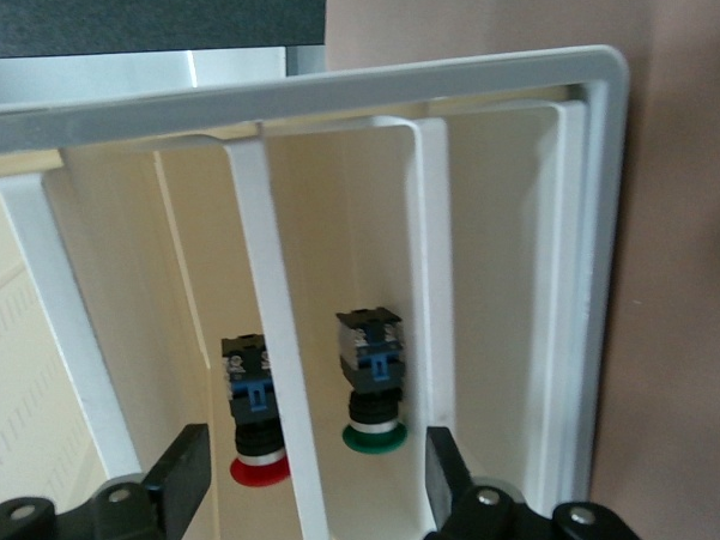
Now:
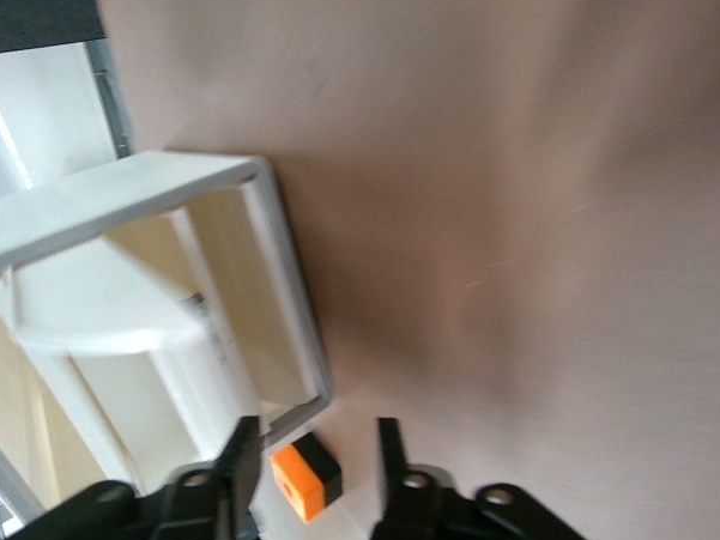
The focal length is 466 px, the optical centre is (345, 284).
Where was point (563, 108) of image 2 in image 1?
out of view
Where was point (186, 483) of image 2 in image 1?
on the gripper
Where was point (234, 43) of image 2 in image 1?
out of view
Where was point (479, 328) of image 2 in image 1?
out of view
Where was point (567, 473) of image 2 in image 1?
out of view
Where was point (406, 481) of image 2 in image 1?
on the gripper
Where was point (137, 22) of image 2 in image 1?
out of view
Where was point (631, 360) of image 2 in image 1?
out of view
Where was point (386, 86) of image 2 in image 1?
out of view
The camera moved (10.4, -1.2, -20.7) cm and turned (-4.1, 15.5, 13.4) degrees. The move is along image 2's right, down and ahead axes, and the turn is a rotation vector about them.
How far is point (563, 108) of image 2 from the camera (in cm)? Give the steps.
In image 1: out of view, so can't triangulate
Depth by eye ≈ 18.7 cm
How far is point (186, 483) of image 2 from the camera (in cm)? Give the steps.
In image 1: it moves with the camera, so can't triangulate
Depth by eye ≈ 11.6 cm
